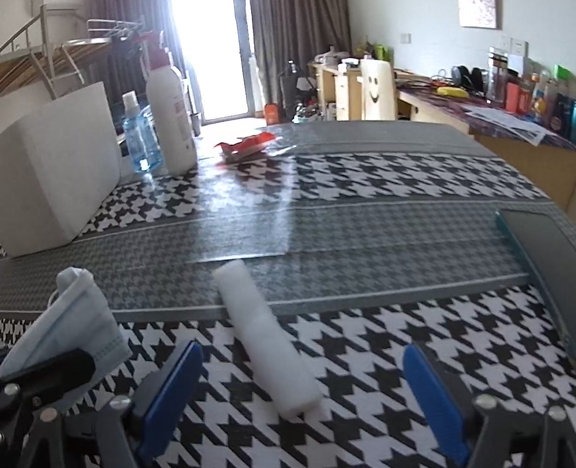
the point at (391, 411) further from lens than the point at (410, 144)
no

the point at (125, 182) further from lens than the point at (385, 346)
yes

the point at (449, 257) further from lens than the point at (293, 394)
yes

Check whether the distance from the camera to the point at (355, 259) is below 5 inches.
no

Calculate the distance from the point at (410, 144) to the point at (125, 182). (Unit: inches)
16.1 inches

